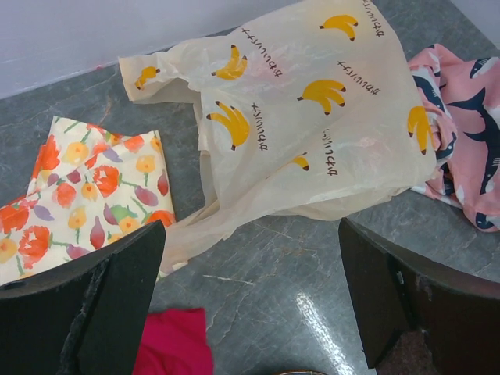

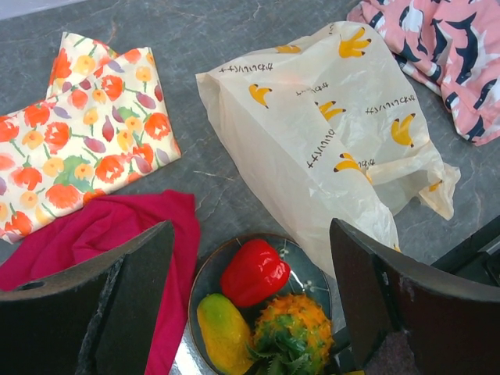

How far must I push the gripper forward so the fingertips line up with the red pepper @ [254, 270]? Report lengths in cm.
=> Looks like 9.3 cm.
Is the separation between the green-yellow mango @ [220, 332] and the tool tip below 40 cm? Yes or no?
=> Yes.
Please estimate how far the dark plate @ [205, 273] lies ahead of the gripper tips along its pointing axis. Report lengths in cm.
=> The dark plate @ [205, 273] is 10.5 cm ahead.
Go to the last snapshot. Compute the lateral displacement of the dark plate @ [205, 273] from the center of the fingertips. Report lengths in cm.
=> It's 6.9 cm to the left.
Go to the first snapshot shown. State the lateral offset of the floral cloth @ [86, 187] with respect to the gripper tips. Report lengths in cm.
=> 21.0 cm to the left to line up with the floral cloth @ [86, 187].
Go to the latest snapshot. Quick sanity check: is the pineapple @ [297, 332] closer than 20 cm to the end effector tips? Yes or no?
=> No.
